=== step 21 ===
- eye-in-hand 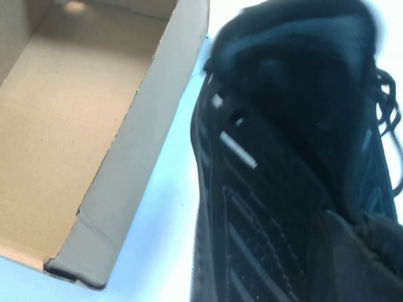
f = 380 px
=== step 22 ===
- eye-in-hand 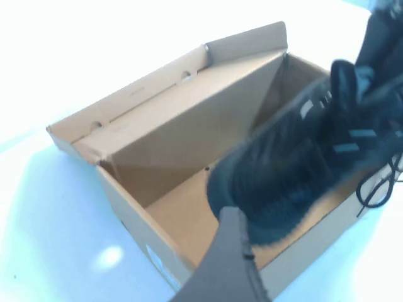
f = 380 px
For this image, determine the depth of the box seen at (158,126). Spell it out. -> forty-seven centimetres
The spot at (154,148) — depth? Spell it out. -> forty-nine centimetres
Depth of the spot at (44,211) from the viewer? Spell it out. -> fifty-five centimetres
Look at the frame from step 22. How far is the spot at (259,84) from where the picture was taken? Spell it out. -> fifty-five centimetres
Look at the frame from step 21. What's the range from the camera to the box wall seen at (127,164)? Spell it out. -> thirty centimetres
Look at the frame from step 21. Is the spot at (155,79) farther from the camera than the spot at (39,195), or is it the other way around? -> the spot at (39,195)
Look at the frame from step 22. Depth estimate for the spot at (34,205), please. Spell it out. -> fifty-six centimetres
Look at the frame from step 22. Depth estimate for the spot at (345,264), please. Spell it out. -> forty-six centimetres
